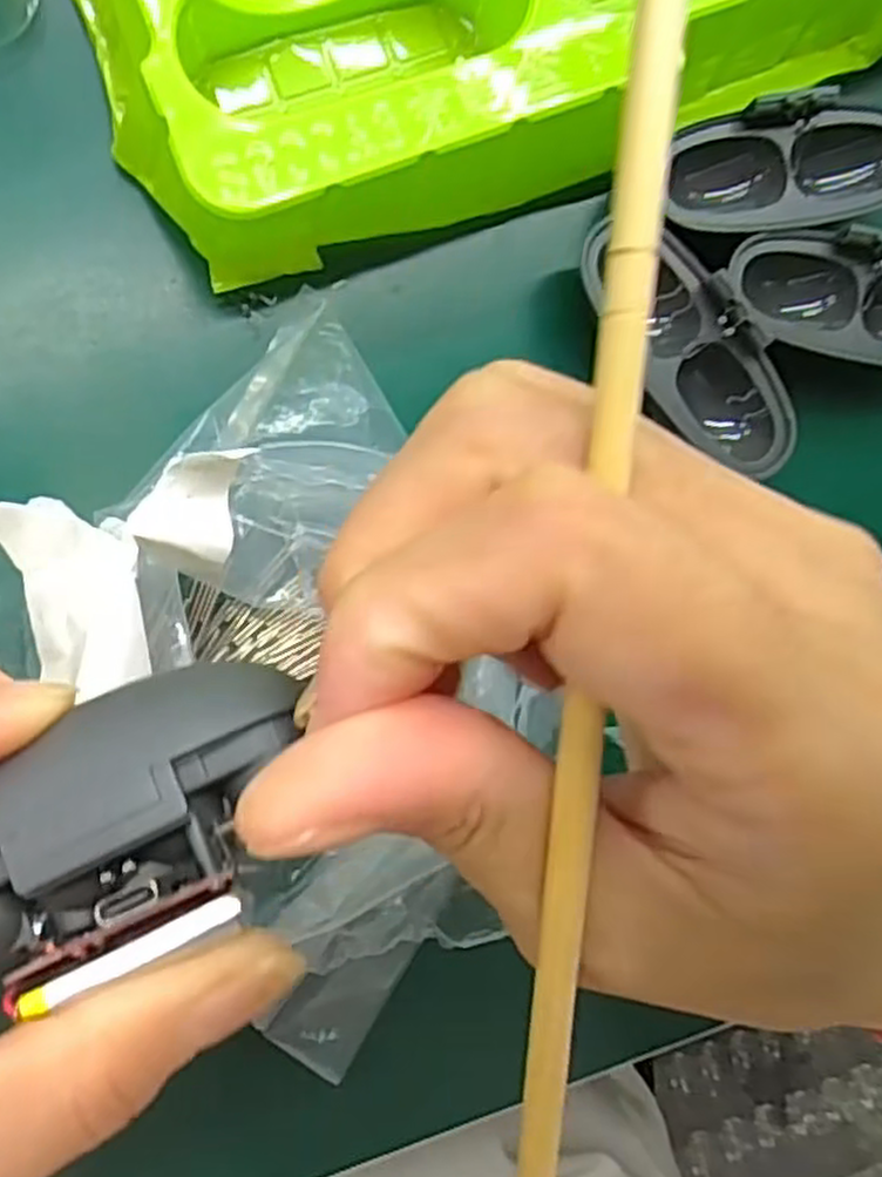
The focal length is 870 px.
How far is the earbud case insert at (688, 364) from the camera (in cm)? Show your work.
Opposite edges: (604, 217), (751, 477)
Real size ≈ 6.9 cm
Size in pixels = sqrt((751 - 604)^2 + (477 - 217)^2) = 299 px
Depth = focal length * real size / size in pixels = 870 * 6.9 / 299 = 20.1 cm
